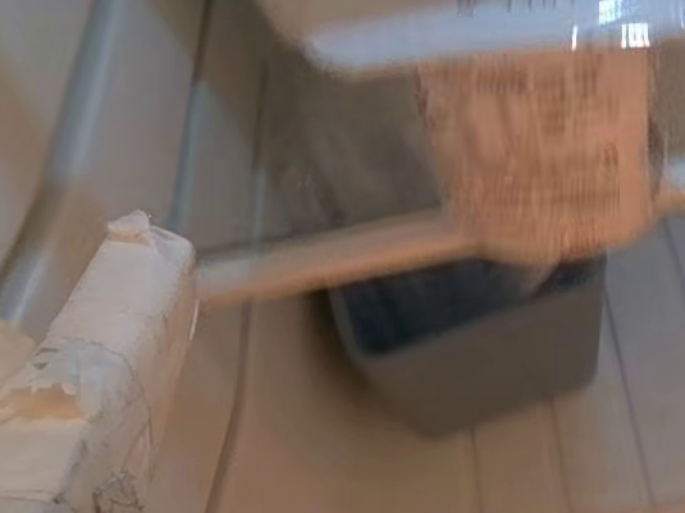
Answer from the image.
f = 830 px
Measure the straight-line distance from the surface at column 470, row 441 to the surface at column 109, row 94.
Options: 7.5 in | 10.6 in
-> 7.5 in
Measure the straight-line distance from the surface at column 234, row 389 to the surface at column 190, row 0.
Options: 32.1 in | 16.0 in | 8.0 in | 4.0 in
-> 4.0 in
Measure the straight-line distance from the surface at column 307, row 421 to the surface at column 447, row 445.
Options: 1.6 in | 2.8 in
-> 2.8 in
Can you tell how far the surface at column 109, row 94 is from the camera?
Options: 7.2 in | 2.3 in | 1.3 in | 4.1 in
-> 7.2 in
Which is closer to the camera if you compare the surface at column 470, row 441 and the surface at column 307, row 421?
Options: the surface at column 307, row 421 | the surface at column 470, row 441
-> the surface at column 307, row 421
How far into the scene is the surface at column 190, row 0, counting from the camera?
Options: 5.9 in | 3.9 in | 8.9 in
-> 8.9 in
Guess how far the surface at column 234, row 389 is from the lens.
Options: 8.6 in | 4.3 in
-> 8.6 in
